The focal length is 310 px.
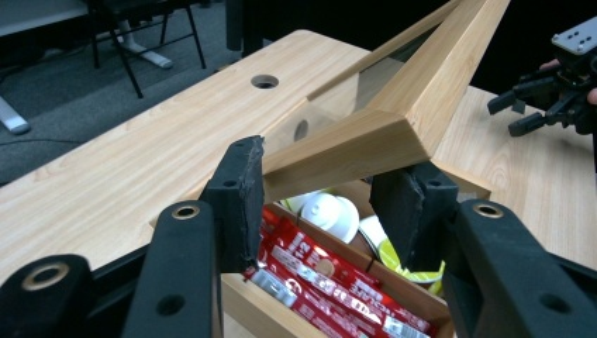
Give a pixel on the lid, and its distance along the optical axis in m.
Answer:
(393, 133), 0.079 m

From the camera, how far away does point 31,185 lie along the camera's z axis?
34.6cm

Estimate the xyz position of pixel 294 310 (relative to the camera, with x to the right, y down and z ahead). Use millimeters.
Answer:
(-1, 99, 211)

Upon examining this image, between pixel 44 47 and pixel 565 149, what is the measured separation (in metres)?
2.26

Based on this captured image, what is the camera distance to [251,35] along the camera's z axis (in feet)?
4.91

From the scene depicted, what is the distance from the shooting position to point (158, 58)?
1716mm

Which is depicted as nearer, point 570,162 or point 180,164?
point 180,164

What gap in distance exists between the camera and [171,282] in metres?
0.05

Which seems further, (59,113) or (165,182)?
(59,113)

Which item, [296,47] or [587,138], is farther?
[296,47]

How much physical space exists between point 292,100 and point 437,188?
1.502 ft

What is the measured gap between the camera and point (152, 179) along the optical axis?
0.37 m

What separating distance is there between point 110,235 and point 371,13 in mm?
1043

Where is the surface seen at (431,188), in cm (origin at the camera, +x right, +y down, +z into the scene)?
(3.3, 0.5, 7.5)

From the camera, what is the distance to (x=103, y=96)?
59.12 inches

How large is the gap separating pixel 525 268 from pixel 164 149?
0.41 meters

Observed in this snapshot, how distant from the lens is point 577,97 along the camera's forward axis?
40.2 centimetres

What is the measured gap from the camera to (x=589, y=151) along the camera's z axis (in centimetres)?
48.5
